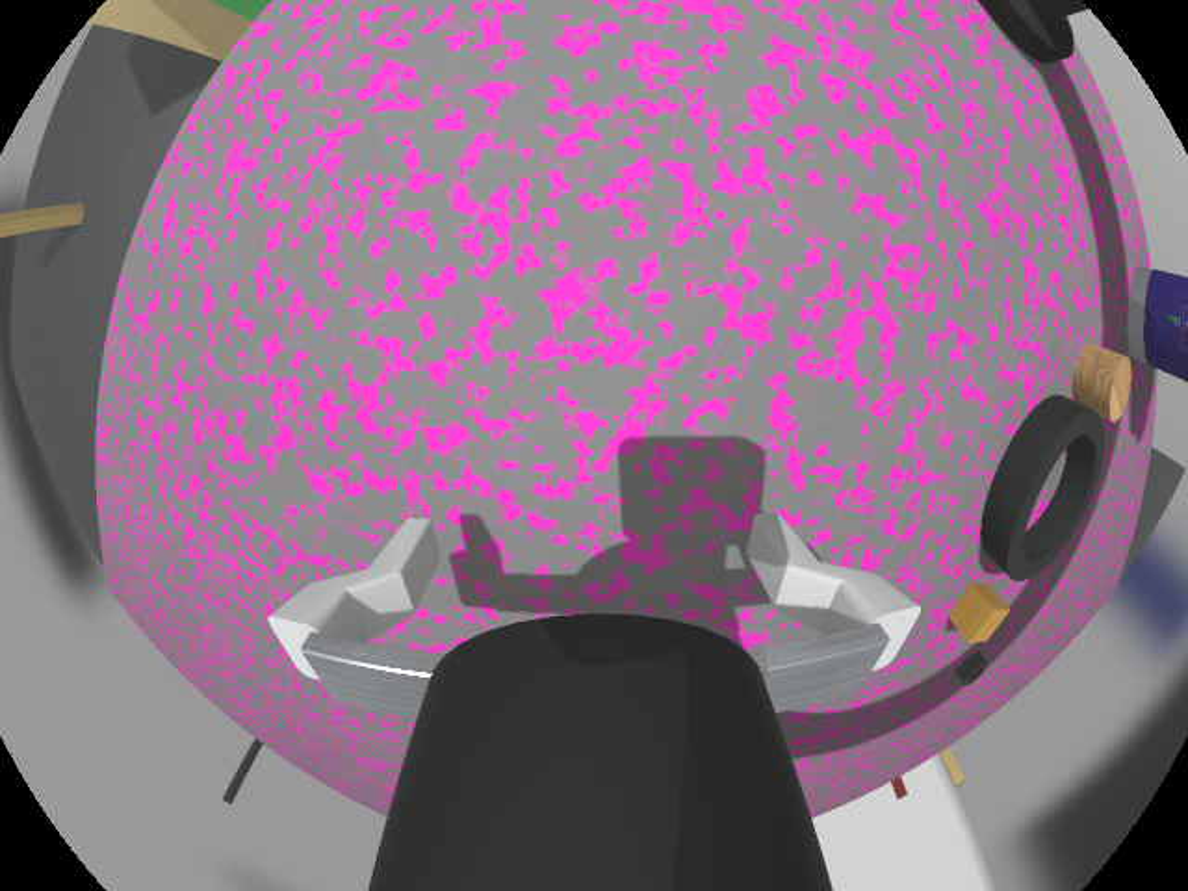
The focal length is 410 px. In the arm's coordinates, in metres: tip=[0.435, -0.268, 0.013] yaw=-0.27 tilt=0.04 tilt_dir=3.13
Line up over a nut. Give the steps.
Nut: at (969, 667)
Going straight down, the gripper lands at: (596, 496)
Gap right in the picture ≈ 0.283 m
Gap up in the picture ≈ -0.159 m
Picture right, in the arm's axes = (cos(yaw), sin(yaw)) = (cos(-0.27), sin(-0.27)) = (0.964, -0.267)
Picture up, in the arm's axes = (-sin(yaw), cos(yaw)) = (0.267, 0.964)
Move = gap right · picture right + gap up · picture up = 0.283 · (0.964, -0.267) + (-0.159) · (0.267, 0.964) = (0.230, -0.229) m
Goal = tip + move = (0.435, -0.268) + (0.230, -0.229) = (0.665, -0.497) m
Length of the move = √(0.230² + (-0.229)²) = 0.325 m
Lined up before moving (within 0.02 m)? 0.325 ≥ 0.02, so no
